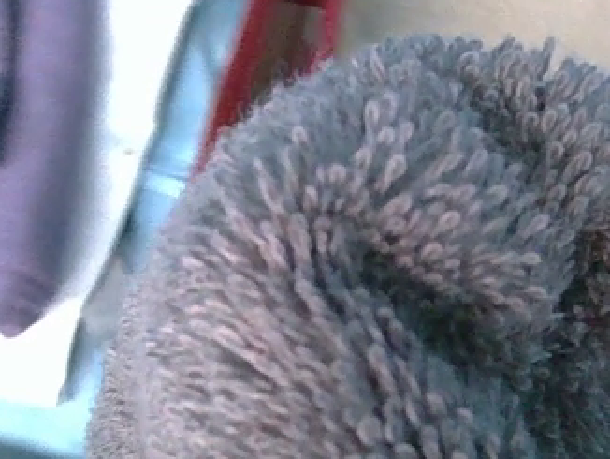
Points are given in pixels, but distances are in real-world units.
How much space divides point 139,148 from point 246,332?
0.261 m

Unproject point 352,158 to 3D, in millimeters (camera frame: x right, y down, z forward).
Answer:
(5, -7, 75)

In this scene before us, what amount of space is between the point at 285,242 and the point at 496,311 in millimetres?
22

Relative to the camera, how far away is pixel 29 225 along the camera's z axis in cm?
26.1

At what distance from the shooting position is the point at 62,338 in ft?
0.958

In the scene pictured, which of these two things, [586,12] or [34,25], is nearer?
[34,25]

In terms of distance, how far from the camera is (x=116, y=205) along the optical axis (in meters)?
0.310

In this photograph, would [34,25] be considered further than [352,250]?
Yes

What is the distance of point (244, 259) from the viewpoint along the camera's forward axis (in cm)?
7.1

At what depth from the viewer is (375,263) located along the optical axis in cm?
7.2

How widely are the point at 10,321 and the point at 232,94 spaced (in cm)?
10.7

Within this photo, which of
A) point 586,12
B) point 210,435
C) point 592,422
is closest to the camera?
point 210,435

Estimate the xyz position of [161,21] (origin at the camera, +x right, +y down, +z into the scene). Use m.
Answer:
(-0.059, -0.086, 0.322)

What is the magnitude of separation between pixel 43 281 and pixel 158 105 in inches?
3.86

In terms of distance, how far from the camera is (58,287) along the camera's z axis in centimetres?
29.1

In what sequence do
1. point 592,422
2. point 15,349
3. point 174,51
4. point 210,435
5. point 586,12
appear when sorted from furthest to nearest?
point 586,12
point 174,51
point 15,349
point 592,422
point 210,435

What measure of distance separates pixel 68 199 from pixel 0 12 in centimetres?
7.1

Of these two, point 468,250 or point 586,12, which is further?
point 586,12

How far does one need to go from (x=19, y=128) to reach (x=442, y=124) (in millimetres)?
228

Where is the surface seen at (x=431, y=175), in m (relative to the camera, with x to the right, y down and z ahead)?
(0.013, -0.005, 0.074)

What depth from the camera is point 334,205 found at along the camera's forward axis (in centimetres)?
7.3

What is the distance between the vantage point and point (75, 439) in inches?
12.28

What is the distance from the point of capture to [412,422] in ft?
0.201
